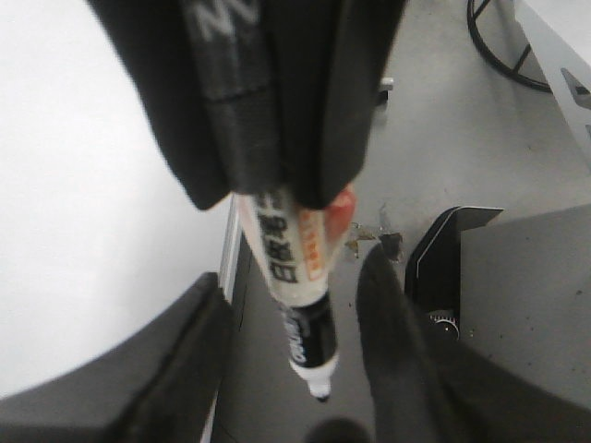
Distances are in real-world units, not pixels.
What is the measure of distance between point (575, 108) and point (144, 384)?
457 millimetres

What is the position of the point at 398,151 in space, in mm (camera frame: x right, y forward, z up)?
(250, 1108, 121)

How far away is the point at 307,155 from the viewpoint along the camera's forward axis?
6.9 centimetres

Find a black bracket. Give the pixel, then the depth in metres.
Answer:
(443,250), 0.908 metres

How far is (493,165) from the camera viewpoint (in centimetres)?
106.6

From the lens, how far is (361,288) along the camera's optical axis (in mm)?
114

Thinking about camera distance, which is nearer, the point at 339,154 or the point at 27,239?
the point at 339,154

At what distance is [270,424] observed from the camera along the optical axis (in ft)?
3.12

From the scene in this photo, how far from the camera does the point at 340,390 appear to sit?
0.96 metres

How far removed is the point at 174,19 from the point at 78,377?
56 millimetres

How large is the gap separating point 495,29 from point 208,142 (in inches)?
50.81

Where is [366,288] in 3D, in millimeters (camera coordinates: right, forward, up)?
(17, 112, -22)

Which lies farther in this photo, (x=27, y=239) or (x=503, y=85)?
(x=503, y=85)

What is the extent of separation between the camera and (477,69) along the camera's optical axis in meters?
1.15

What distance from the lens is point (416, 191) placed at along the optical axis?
3.515ft

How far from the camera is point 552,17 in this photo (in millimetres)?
353

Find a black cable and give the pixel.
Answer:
(490, 59)

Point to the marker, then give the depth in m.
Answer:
[295,268], 0.094 m

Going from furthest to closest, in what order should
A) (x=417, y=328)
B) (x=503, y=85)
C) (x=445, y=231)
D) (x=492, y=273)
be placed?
(x=503, y=85) > (x=445, y=231) > (x=492, y=273) > (x=417, y=328)

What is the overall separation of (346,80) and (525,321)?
0.64 meters
